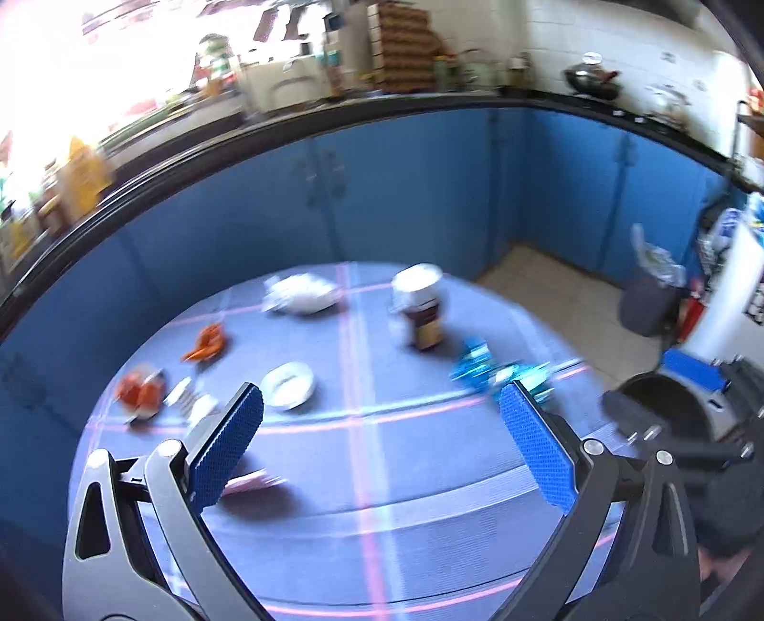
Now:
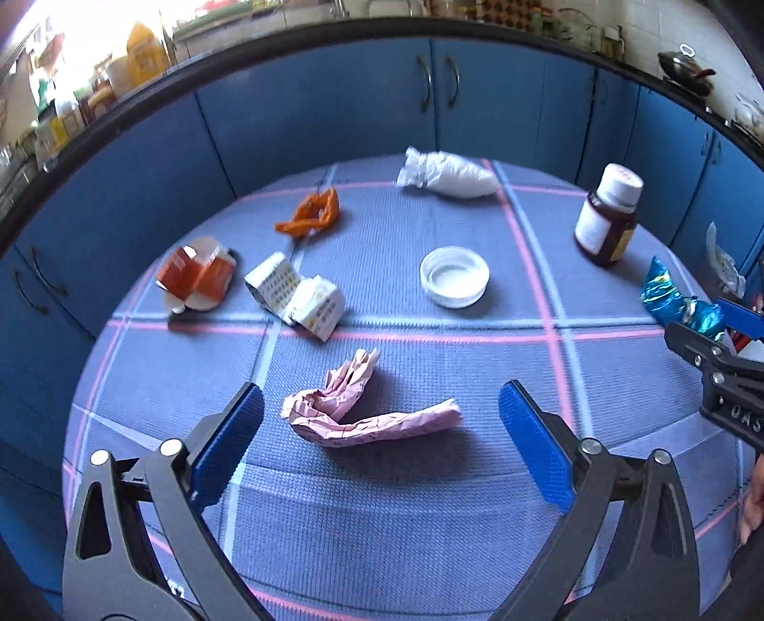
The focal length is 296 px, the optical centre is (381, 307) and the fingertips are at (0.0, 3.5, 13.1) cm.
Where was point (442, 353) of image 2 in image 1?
[277, 440]
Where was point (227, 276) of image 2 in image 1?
[159, 393]
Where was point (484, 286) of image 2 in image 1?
[310, 390]
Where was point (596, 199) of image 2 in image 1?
[392, 307]
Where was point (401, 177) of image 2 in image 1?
[264, 304]
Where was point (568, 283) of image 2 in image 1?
[382, 375]
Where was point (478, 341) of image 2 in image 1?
[300, 431]
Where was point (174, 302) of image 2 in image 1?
[129, 412]
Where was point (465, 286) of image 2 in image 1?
[294, 393]
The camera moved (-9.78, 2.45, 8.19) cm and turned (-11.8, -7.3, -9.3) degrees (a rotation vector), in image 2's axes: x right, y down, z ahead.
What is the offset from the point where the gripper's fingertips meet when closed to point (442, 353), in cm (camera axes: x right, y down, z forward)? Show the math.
Match in image 1: (277, 440)
Lens distortion: too large to triangulate
Estimated depth ≈ 15.0 cm
Right of the camera = (x - centre x) * depth / focal length = (442 - 381) * 15.0 / 296 = 3.1 cm
Down from the camera = (y - centre y) * depth / focal length = (353 - 307) * 15.0 / 296 = 2.3 cm
From the fingertips = (right, down, depth) - fingertips = (3.1, 2.3, 15.0) - (0.0, 3.5, 13.1) = (3.1, -1.2, 1.9) cm
Between the fingers? no
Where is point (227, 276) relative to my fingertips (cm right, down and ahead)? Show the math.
Match in image 1: (159, 393)
Lens distortion: too large to triangulate
Estimated depth ≈ 19.4 cm
Right of the camera ≈ -11.2 cm
Down from the camera ≈ -2.3 cm
From the fingertips = (right, down, depth) - fingertips = (-11.2, -2.3, 19.4) - (0.0, 3.5, 13.1) = (-11.2, -5.8, 6.3) cm
Between the fingers? no
